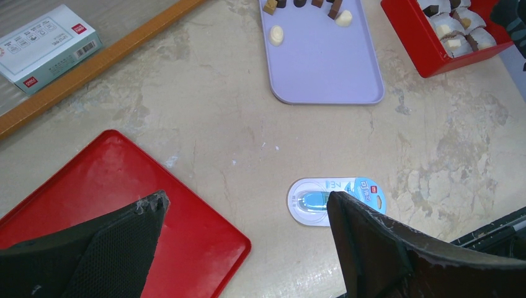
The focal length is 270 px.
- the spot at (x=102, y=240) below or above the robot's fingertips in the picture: below
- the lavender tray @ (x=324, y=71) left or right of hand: right
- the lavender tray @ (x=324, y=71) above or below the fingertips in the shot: above
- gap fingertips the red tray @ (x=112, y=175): 27.1 cm
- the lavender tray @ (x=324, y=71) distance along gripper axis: 34.6 cm
